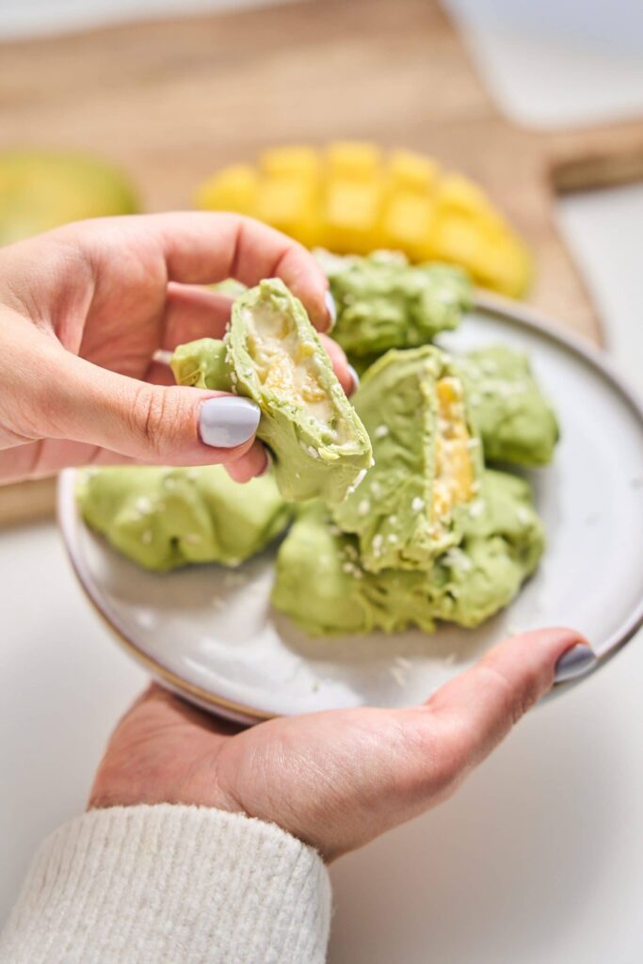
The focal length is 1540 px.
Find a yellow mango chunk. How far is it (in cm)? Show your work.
Position in the image: (376, 207)
Edges: (214, 175), (523, 245)
Size in the image = √((523 − 214)² + (245 − 175)²) = 317 px
True size ≈ 10.9 cm
Distance from the camera = focal length × true size ÷ size in the image = 1540 × 10.9 ÷ 317 = 53.0 cm
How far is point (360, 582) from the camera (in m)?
0.402
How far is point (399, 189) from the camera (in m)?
0.535
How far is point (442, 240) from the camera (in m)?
0.520
